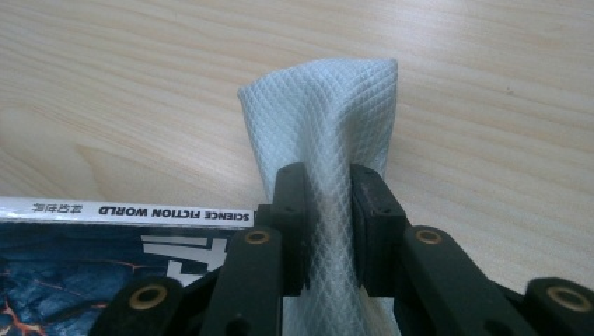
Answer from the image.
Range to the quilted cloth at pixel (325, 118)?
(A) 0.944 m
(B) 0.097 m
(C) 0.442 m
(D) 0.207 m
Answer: B
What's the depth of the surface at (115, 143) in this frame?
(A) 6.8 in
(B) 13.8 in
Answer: A
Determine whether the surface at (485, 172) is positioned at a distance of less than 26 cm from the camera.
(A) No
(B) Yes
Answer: B
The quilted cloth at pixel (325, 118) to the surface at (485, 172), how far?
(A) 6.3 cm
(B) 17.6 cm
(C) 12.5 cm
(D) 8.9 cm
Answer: D
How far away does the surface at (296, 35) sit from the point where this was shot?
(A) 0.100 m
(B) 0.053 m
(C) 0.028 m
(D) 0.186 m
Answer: D
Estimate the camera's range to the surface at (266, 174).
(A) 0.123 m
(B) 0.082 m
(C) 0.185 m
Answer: A
